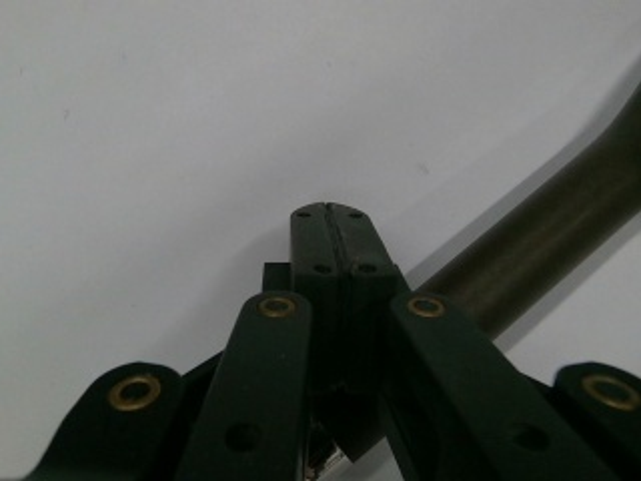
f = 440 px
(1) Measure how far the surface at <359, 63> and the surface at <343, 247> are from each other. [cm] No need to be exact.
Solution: 7 centimetres.
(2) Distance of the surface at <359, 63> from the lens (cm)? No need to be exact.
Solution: 13 centimetres.
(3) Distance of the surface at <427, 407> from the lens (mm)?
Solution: 62 millimetres.
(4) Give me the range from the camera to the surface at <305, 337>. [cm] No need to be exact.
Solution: 7 centimetres.
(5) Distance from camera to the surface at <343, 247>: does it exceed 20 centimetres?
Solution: No.
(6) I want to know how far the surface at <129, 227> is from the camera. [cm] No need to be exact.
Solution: 12 centimetres.
